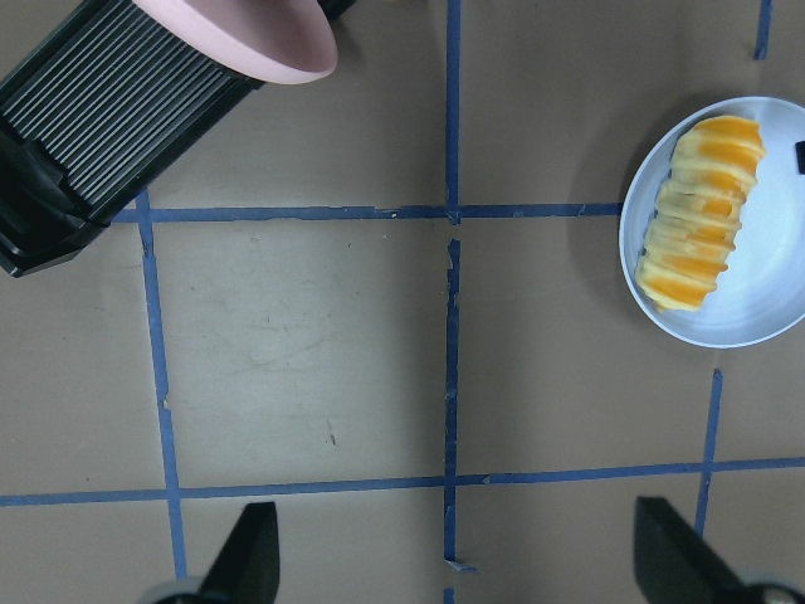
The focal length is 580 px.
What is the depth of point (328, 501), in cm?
52.1
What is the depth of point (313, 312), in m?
0.48
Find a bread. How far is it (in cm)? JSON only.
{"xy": [688, 242], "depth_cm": 44.4}
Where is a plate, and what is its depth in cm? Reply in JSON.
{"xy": [756, 302], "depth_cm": 50.3}
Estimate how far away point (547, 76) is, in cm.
45.1
